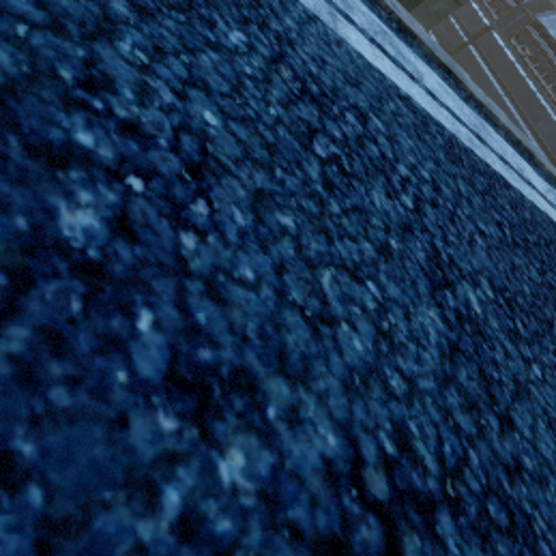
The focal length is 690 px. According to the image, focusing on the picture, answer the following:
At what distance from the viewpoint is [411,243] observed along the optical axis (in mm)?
1385

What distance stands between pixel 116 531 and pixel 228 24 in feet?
3.07

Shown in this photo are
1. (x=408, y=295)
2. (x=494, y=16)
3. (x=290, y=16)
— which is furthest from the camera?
(x=494, y=16)

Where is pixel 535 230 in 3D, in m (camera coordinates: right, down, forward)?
(1.06, -0.21, 2.80)

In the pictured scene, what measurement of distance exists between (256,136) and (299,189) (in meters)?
0.11

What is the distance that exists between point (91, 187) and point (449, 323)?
0.83 meters

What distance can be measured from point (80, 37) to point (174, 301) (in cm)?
35

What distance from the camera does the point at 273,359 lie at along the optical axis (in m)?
0.78

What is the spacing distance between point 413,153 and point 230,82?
87 cm

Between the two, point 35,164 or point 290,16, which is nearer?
point 35,164

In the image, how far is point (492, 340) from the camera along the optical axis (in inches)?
58.2

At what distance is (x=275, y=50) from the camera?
1353mm

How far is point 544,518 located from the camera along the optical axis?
46.4 inches

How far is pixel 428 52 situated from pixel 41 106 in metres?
3.02

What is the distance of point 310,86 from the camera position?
141 cm

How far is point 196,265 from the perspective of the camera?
2.46ft

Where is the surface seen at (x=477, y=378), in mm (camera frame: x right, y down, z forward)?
(356, 166, 1276)

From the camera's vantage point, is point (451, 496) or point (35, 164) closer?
point (35, 164)

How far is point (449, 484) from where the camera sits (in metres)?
0.97

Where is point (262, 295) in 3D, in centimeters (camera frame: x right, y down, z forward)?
(-2, 1, 83)

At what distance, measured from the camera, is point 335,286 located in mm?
1001

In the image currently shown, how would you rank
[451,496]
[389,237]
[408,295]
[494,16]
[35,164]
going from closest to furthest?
[35,164] → [451,496] → [408,295] → [389,237] → [494,16]

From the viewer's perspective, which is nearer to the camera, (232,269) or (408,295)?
(232,269)
